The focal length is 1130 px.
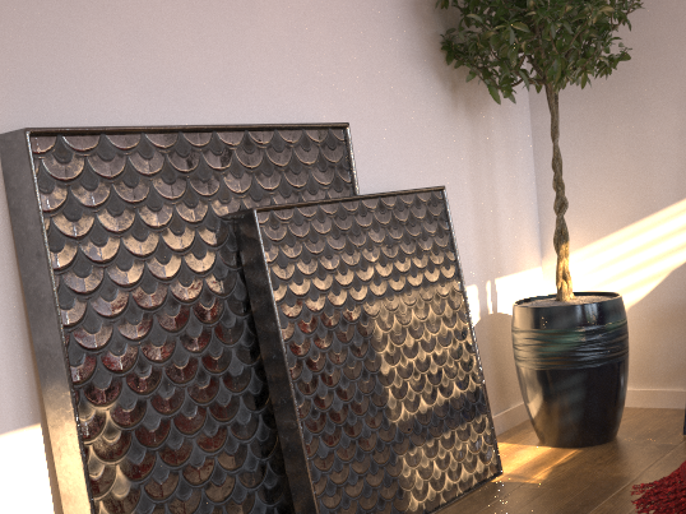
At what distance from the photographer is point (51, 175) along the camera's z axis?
2.63 metres

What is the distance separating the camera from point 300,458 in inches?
121

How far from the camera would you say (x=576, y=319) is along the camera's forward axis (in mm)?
4011

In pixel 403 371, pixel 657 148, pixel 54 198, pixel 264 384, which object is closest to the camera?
pixel 54 198

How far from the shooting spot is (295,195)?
10.9ft

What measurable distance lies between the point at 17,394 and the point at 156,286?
1.42ft

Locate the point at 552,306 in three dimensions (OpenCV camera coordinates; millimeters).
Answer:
(758, 179, 4038)

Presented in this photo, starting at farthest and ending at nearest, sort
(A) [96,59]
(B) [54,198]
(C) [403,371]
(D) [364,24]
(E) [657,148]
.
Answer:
(E) [657,148] → (D) [364,24] → (C) [403,371] → (A) [96,59] → (B) [54,198]

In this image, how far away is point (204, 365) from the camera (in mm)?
2953

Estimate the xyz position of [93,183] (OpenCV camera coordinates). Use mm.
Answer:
(-583, -172, 2722)

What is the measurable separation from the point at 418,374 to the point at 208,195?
38.0 inches

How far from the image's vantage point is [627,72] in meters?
4.57

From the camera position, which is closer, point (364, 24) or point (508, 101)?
point (364, 24)

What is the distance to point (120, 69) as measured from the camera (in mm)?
2930

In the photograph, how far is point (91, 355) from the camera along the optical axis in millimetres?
2657

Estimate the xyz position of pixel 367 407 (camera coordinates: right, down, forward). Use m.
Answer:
(0.07, 0.45, 3.33)

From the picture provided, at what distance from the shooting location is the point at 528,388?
4.15 m

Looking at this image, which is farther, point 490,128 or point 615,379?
point 490,128

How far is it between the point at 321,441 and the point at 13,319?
36.7 inches

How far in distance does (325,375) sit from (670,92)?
2.11 m

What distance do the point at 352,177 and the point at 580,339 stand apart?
108 cm

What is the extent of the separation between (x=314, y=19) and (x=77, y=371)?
1503mm

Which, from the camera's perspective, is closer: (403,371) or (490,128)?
(403,371)
